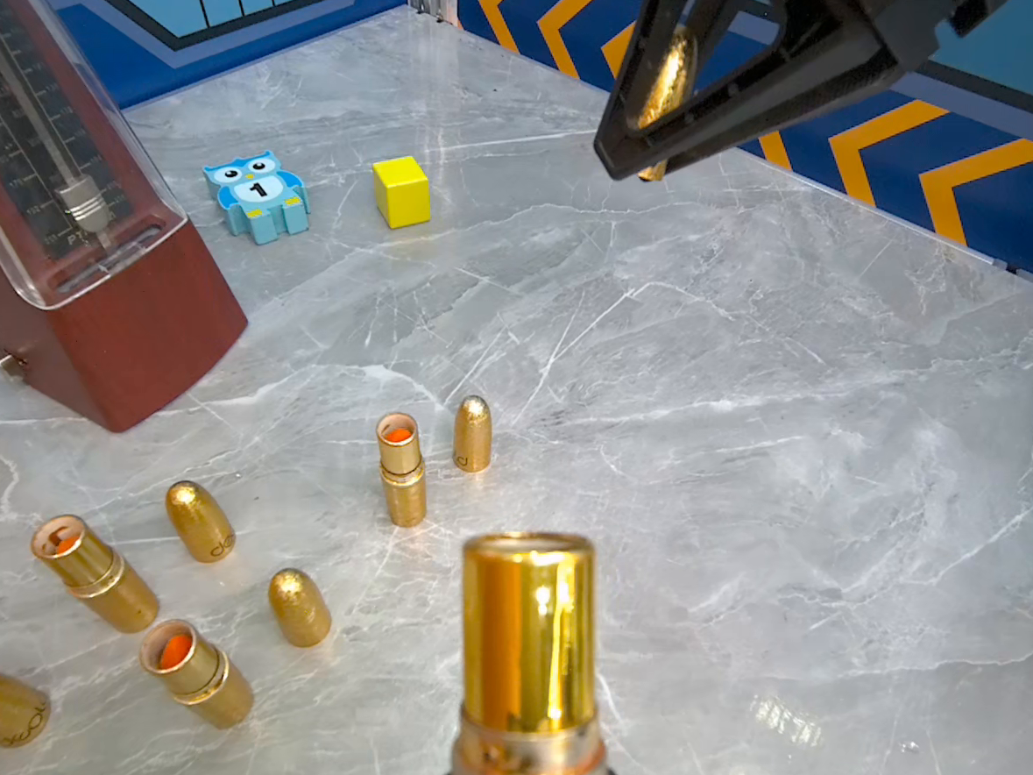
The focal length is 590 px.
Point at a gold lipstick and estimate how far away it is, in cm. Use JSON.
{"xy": [528, 758], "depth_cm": 6.4}
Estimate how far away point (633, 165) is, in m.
0.197
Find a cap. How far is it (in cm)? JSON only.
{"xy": [528, 576], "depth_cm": 6.3}
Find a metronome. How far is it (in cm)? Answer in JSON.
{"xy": [61, 244], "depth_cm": 24.7}
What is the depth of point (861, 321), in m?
0.396
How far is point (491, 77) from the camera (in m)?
0.551
